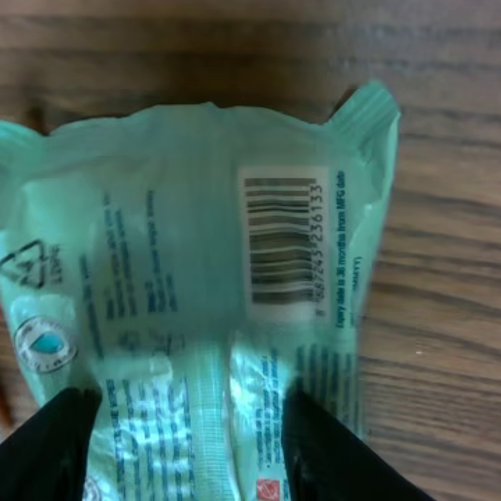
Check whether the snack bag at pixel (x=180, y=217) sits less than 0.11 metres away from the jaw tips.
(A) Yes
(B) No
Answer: (A)
